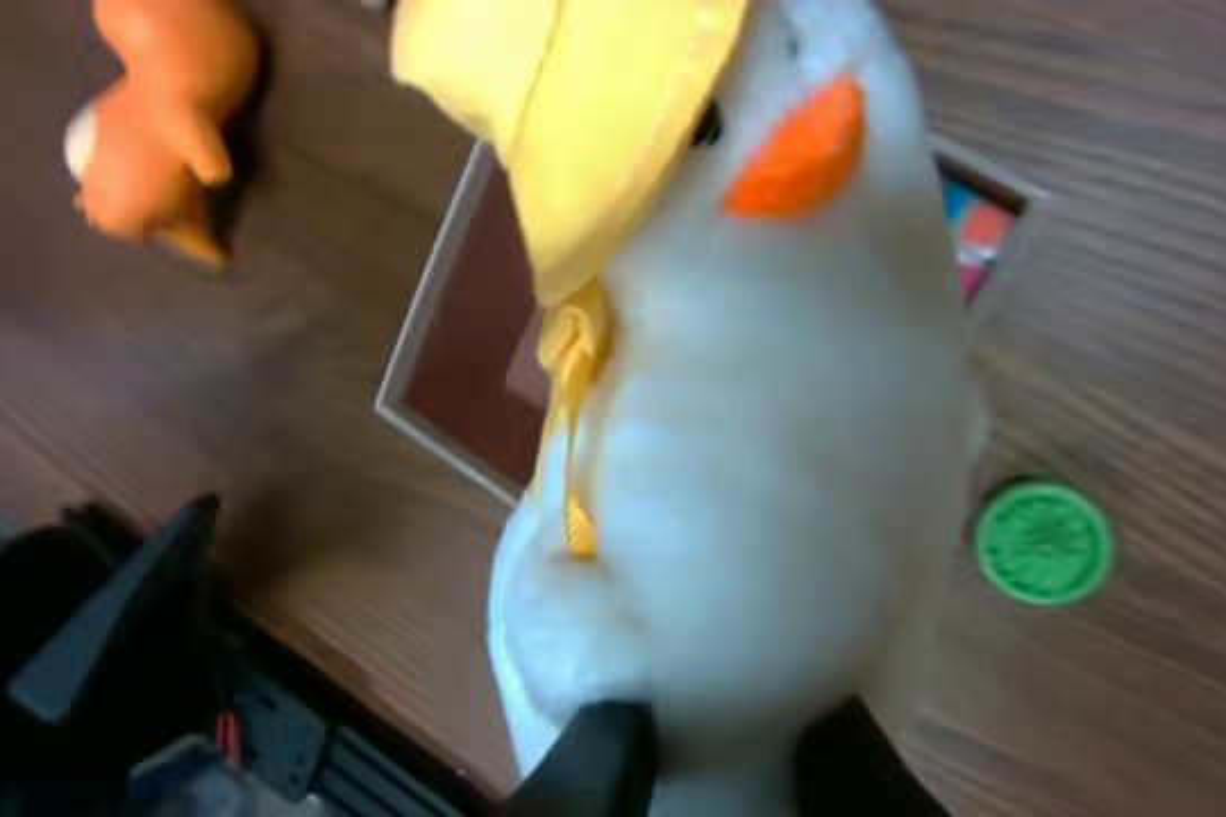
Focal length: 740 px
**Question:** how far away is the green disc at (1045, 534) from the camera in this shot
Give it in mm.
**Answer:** 301 millimeters

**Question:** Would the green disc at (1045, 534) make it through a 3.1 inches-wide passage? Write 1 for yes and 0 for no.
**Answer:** 1

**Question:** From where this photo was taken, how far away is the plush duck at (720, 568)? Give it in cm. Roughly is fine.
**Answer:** 8 centimeters

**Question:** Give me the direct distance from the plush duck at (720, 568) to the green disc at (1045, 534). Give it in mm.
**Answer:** 261 millimeters

